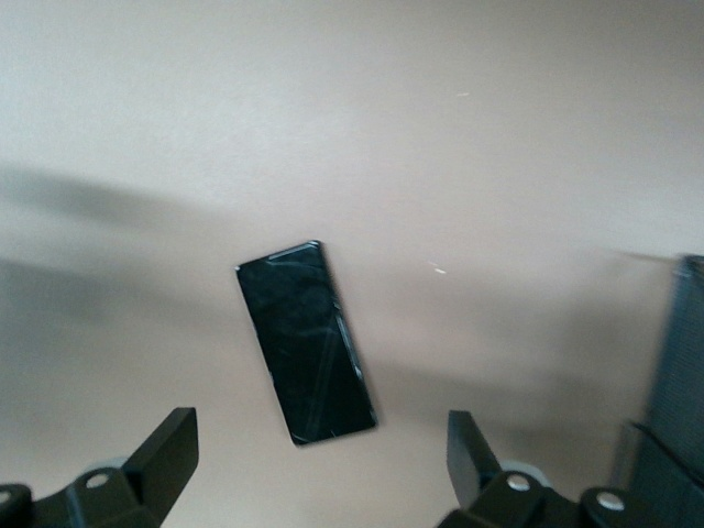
Input: Less than 20 cm from the camera: is that where the slab at (308,341) is?
A. Yes
B. No
Output: B. No
Input: Say how far the spot at (624,439) is from the slab at (308,341).
A. 46.0 cm
B. 26.2 cm
Output: B. 26.2 cm
Input: What's nearer the camera in this picture, the spot at (465,449) or the spot at (69,415)?
A. the spot at (69,415)
B. the spot at (465,449)
Output: B. the spot at (465,449)
Input: Give the 3D distance separating the spot at (155,498) and the spot at (69,415).
A. 12.4 cm
B. 54.7 cm
C. 33.3 cm
D. 20.3 cm
Output: C. 33.3 cm
Input: For this image, is the camera closer to the spot at (149,503) or not, when compared with the spot at (405,427)?
A. Yes
B. No
Output: A. Yes
Input: Assess if the spot at (155,498) is at a larger distance from the camera than the spot at (603,427).
A. No
B. Yes
Output: A. No
